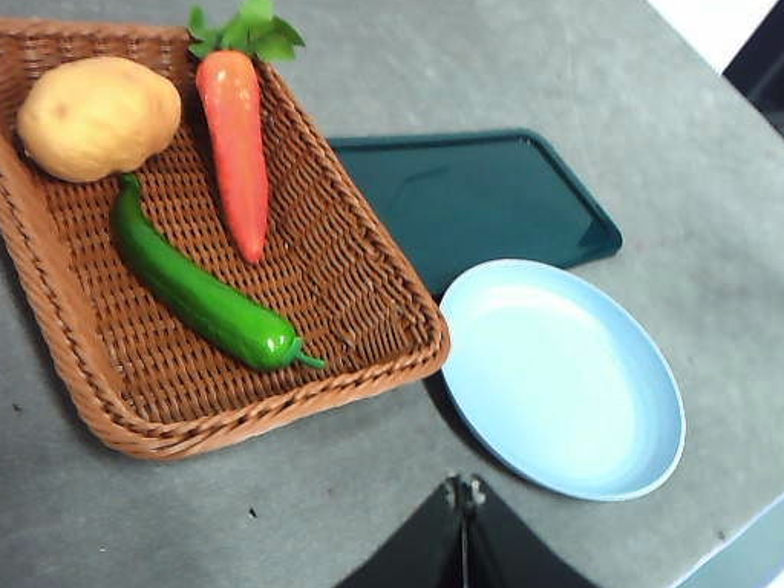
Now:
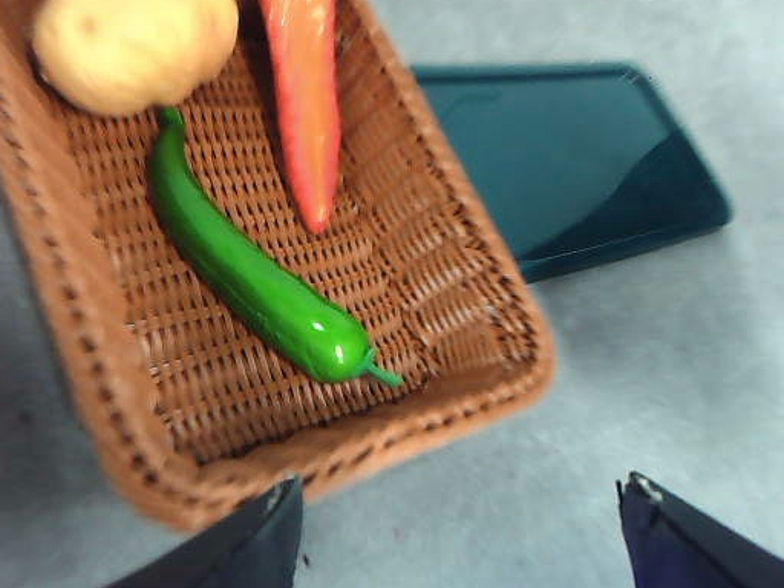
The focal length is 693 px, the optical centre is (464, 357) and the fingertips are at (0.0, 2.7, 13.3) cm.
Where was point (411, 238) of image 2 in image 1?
[331, 261]
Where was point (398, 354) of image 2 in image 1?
[326, 353]
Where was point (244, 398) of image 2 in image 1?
[195, 387]
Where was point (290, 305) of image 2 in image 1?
[228, 309]
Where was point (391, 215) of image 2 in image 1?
[314, 245]
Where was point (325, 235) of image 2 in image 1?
[260, 264]
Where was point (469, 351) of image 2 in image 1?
[383, 344]
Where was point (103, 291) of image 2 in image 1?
[77, 304]
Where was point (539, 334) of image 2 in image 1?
[436, 320]
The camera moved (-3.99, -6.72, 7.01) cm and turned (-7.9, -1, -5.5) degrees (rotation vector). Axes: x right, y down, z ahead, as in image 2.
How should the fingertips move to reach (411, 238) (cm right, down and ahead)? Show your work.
Same point in image 1: (331, 261)
Lens distortion: small
With the camera's turn undone = (331, 261) rotated by (7.9, 1, 5.5) degrees = (354, 149)
Disparity in y = 149 - 238 = -89 px
Pixels from centre = 149 - 357 = -208 px
Depth = (focal length × move down - pixels from centre × move ahead) / disparity = (693 × (-6.72) - (-208) × 7.01) / (-89) = (-4656.96 - (-1458.08)) / (-89) = -3198.88 / (-89) = 35.9 cm
Right of the camera = (x - centre x) × depth / focal length = (411 - 464) × 35.9 / 693 = -2.7 cm
Down from the camera = (y - centre y) × depth / focal length = (238 - 357) × 35.9 / 693 = -6.2 cm
Offset = (right, down, depth) - fingertips = (-2.7, -6.2, 35.9) - (0.0, 2.7, 13.3) = (-2.7, -8.9, 22.6) cm
If I closed now, would that point be between the fingertips? no
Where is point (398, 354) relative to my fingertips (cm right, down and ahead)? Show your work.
Same point in image 1: (326, 353)
Lens distortion: small
With the camera's turn undone = (326, 353) rotated by (7.9, 1, 5.5) degrees = (343, 244)
Disparity in y = 244 - 354 = -110 px
Pixels from centre = 244 - 357 = -113 px
Depth = (focal length × move down - pixels from centre × move ahead) / disparity = (693 × (-6.72) - (-113) × 7.01) / (-110) = (-4656.96 - (-792.13)) / (-110) = -3864.83 / (-110) = 35.1 cm
Right of the camera = (x - centre x) × depth / focal length = (398 - 464) × 35.1 / 693 = -3.3 cm
Down from the camera = (y - centre y) × depth / focal length = (354 - 357) × 35.1 / 693 = -0.2 cm
Offset = (right, down, depth) - fingertips = (-3.3, -0.2, 35.1) - (0.0, 2.7, 13.3) = (-3.3, -2.9, 21.8) cm
If I closed now, would that point be between the fingertips? no
